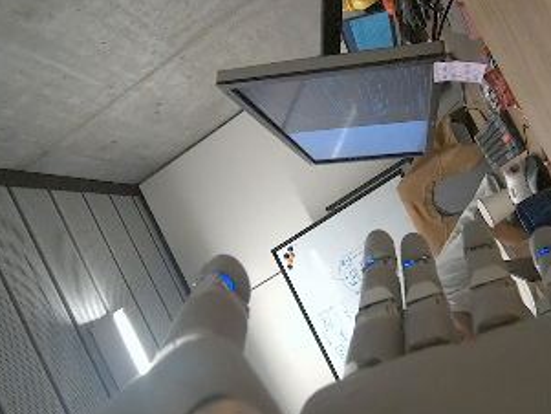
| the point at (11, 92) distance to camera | 1.55m |
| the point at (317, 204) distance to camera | 2.40m |
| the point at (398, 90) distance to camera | 0.72m |
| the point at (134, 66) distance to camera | 1.73m |
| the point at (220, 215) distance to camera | 2.55m |
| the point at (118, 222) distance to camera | 2.36m |
